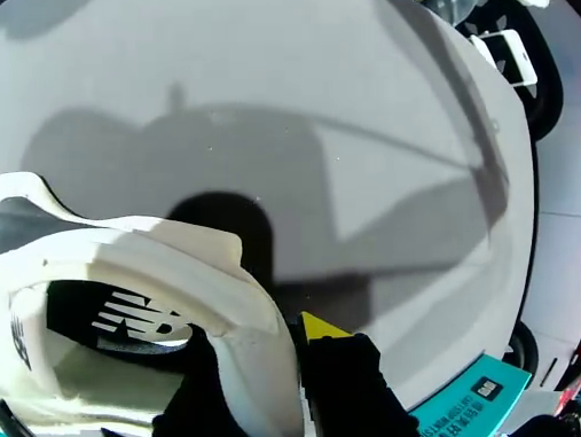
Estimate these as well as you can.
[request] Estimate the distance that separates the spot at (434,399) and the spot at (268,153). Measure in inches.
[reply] roughly 17 inches
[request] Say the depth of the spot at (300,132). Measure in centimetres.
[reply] The spot at (300,132) sits about 16 centimetres away.
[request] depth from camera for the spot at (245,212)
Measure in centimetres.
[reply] It's about 15 centimetres away.
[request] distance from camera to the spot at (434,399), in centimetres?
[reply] About 25 centimetres.
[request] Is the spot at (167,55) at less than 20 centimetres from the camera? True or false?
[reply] True
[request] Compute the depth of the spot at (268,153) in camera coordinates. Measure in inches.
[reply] 6 inches.
